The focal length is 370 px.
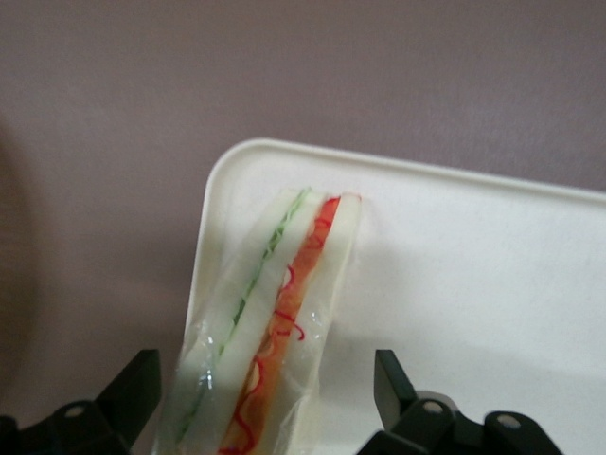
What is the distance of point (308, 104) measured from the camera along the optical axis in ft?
0.698

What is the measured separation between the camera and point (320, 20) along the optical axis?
20.8cm

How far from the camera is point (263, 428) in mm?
136

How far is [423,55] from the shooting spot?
7.78 inches

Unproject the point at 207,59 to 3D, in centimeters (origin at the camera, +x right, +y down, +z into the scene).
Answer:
(-6.0, -10.6, 22.4)

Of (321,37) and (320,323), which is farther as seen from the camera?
(321,37)

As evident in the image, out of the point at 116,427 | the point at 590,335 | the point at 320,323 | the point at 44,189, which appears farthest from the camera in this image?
the point at 44,189

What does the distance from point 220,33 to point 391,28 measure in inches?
3.99

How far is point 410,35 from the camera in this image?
198mm

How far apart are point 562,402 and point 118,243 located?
10.99 inches

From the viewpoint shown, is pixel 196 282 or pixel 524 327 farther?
pixel 196 282

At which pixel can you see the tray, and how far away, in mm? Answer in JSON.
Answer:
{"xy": [473, 283], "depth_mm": 198}

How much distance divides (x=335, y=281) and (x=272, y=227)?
0.152 ft

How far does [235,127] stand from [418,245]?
0.128 meters

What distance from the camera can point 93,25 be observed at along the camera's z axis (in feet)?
0.784

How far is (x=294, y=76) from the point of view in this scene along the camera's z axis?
213 mm

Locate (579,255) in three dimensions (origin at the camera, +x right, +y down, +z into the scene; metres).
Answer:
(0.140, 0.012, 0.187)

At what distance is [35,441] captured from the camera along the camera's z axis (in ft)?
0.322
